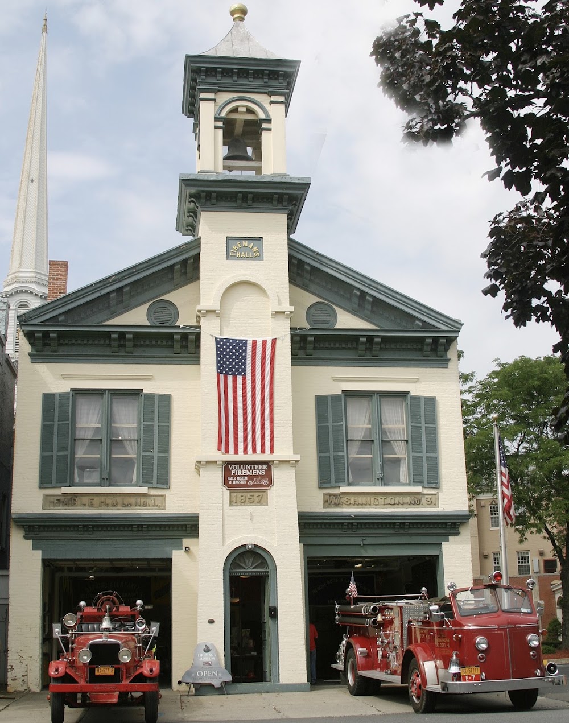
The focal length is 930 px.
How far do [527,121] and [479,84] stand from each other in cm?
66

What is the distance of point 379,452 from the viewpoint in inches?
890

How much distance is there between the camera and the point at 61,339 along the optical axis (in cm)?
2225

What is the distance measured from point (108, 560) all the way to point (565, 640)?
69.4ft

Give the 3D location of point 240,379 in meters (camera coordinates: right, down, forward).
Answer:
(-1.01, 0.42, 21.52)

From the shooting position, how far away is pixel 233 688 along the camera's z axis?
1967 cm

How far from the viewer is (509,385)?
36.0m

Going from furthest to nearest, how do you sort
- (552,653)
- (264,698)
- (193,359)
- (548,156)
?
(552,653) → (193,359) → (264,698) → (548,156)

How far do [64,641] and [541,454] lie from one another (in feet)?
73.3

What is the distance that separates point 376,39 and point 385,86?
0.48 m

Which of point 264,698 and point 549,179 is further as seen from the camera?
point 264,698

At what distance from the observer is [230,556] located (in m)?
20.5

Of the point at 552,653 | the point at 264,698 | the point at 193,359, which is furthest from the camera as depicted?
the point at 552,653

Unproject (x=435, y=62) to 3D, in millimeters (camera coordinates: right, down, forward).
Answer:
(1422, -2827, 8789)

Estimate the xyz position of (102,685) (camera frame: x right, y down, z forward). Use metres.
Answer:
(-2.83, 5.05, 14.50)

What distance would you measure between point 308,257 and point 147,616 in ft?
35.6

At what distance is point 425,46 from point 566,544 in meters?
30.0

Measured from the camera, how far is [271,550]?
20.6 metres

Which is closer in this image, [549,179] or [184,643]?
[549,179]

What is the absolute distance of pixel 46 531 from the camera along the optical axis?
69.5 ft

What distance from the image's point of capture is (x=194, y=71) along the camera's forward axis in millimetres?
23188

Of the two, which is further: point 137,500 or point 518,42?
point 137,500

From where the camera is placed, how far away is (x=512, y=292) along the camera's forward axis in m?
9.34
